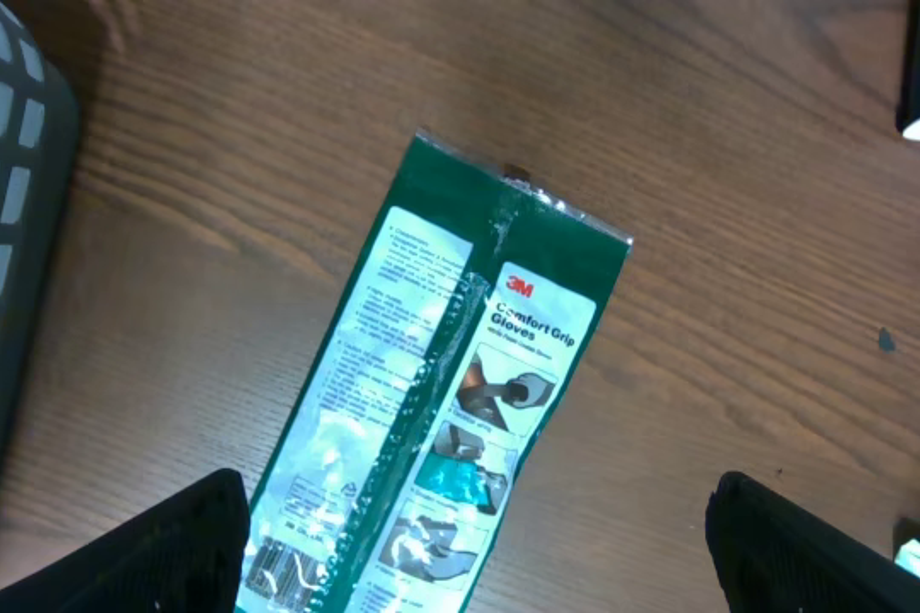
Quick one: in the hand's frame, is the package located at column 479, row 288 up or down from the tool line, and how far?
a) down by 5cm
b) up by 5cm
a
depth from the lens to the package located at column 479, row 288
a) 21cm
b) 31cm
b
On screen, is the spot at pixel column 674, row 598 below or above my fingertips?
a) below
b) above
a
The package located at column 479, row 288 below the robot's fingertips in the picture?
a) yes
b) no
b
